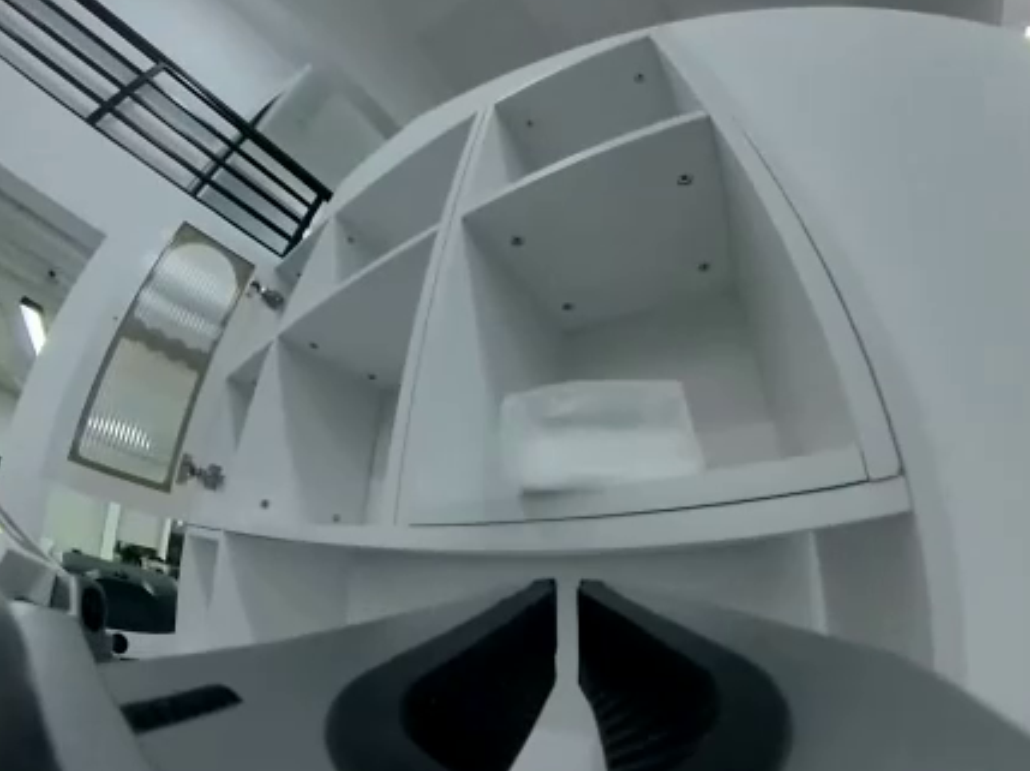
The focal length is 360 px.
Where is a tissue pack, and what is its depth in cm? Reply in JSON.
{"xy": [599, 440], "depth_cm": 19.3}
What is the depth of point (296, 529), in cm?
28.2
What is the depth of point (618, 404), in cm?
20.0
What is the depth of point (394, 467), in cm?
26.1
